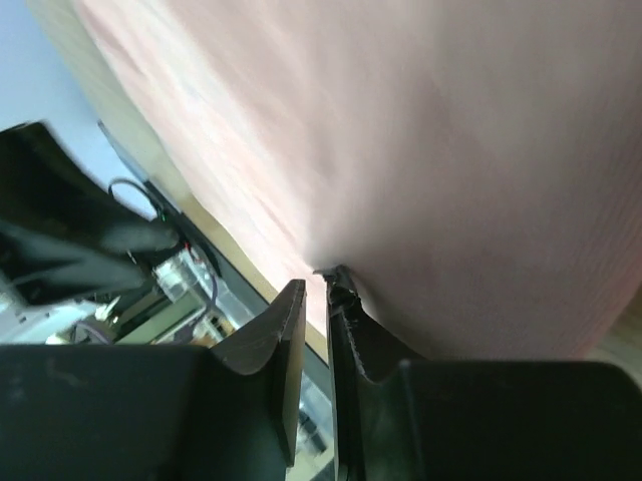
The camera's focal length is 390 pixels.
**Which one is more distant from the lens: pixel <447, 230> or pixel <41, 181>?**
Pixel <41, 181>.

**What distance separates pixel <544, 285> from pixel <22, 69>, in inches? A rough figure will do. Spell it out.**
Thirty inches.

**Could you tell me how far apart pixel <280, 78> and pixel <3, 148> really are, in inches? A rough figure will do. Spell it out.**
Nine inches.

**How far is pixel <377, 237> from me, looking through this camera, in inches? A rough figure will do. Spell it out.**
Five inches.

